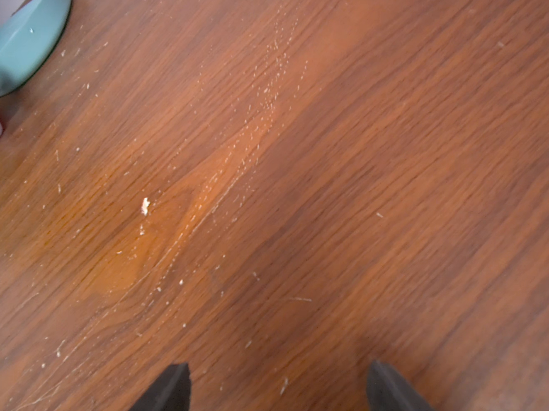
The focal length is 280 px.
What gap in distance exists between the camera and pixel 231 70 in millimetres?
185

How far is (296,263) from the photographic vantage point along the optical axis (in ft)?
0.42

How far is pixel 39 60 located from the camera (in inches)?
10.57

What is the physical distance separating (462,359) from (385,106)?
0.10 m

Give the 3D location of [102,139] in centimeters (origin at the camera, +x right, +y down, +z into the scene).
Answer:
(-13.1, -4.6, 20.8)

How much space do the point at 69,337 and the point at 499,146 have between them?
9.38 inches

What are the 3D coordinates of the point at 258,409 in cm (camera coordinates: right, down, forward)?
(-0.7, 8.0, 11.3)

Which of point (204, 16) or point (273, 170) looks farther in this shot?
point (204, 16)

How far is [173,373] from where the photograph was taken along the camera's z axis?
0.08m

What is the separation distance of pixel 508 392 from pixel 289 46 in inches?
7.17

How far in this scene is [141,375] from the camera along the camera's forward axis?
0.443ft

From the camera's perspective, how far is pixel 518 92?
124mm

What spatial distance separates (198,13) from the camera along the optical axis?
21.8 centimetres

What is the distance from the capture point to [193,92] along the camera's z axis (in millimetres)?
191

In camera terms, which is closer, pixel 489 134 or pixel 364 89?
pixel 489 134

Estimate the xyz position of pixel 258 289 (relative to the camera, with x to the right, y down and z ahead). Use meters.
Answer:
(-0.007, 0.038, 0.130)

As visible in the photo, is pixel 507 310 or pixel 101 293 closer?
pixel 507 310

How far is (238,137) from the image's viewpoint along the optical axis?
16.5 centimetres

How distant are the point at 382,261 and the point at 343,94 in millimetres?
83

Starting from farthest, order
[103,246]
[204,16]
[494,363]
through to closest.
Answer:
[204,16], [103,246], [494,363]

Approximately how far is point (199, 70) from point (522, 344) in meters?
0.21

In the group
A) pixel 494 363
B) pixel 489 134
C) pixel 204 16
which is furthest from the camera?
pixel 204 16

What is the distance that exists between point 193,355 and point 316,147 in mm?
114
